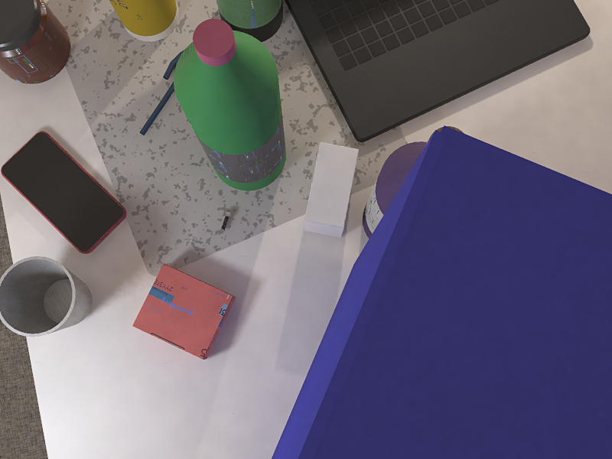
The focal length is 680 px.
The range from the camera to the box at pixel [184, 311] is 74.6 centimetres.
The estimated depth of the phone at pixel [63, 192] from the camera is 78.8 centimetres.
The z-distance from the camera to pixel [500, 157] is 28.9 centimetres.
